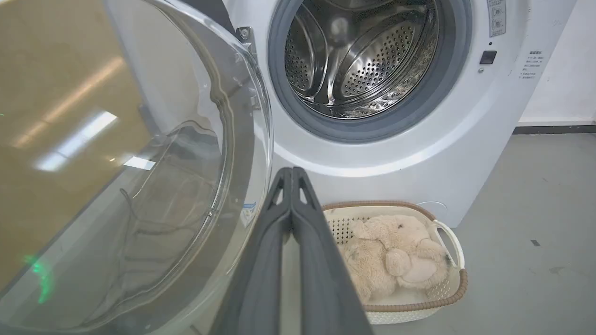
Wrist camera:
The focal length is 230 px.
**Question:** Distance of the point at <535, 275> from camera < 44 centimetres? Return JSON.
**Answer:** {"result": false}

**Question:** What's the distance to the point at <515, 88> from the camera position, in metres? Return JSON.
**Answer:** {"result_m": 0.391}

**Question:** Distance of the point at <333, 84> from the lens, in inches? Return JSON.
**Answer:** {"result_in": 31.2}

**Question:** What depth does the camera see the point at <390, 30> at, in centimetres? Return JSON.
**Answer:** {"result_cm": 63.8}

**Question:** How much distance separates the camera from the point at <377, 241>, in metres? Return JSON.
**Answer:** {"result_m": 0.533}

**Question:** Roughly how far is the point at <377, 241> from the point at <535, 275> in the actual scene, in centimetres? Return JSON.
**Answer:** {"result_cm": 42.9}

